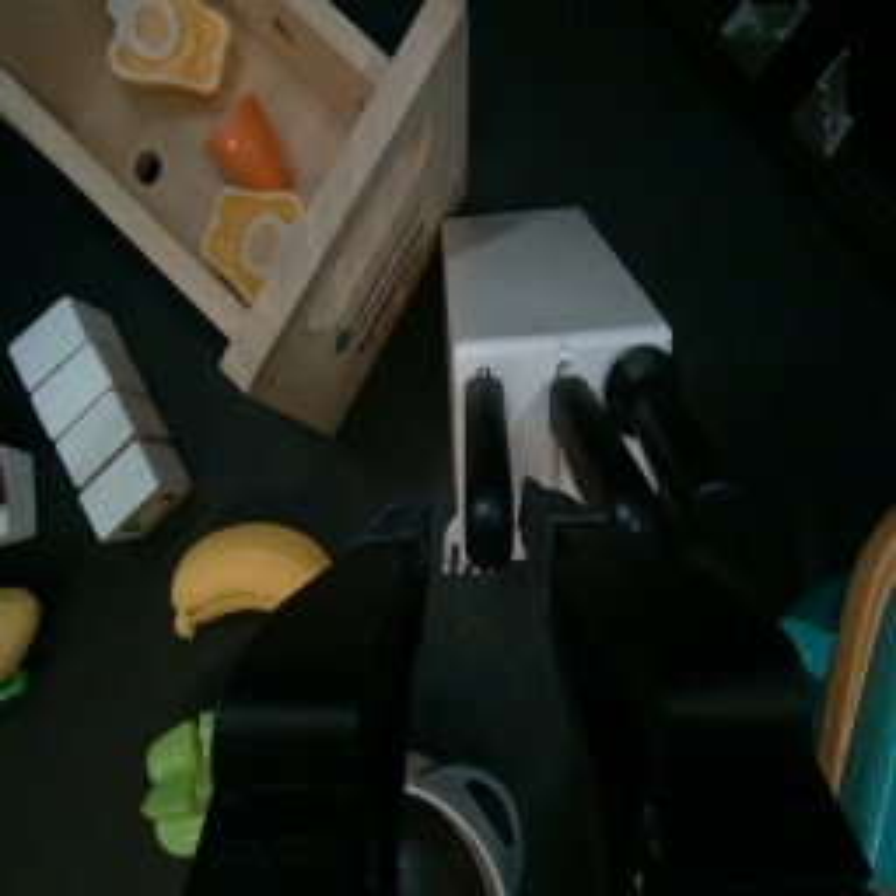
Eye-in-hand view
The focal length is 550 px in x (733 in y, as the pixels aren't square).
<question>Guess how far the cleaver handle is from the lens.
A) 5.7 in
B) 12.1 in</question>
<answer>A</answer>
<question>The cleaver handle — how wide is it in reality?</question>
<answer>0.4 in.</answer>
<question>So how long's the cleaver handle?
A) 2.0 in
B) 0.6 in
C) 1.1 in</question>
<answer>A</answer>
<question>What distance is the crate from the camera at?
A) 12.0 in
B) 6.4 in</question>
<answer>A</answer>
